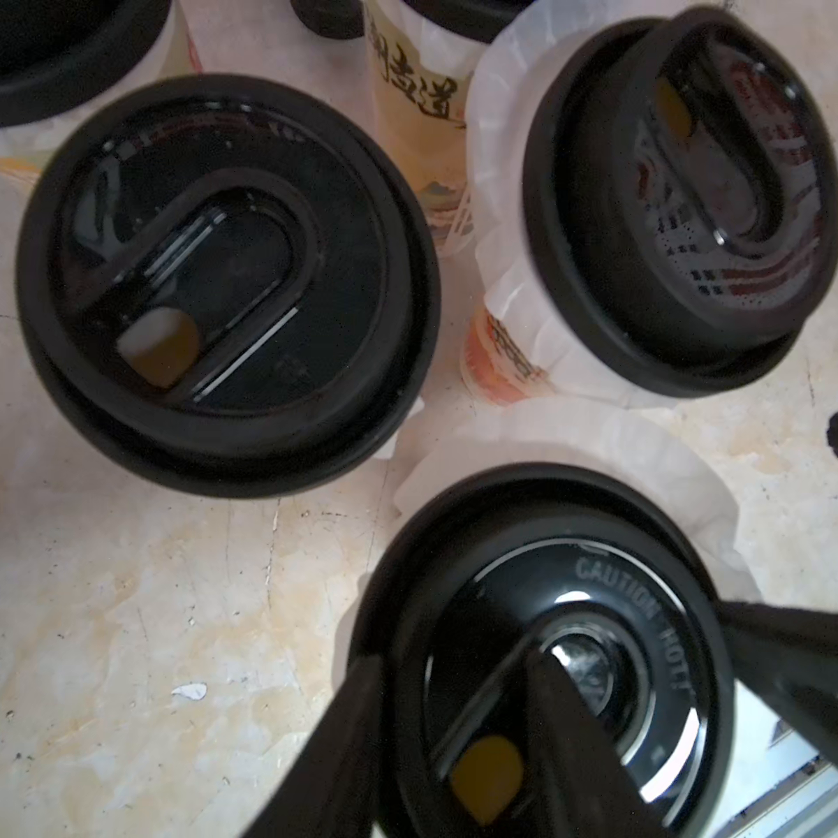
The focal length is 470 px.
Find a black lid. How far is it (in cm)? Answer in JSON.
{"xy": [679, 176], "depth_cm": 10.2}
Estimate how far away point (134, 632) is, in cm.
24.5
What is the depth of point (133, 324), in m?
0.090
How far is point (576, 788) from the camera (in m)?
0.063
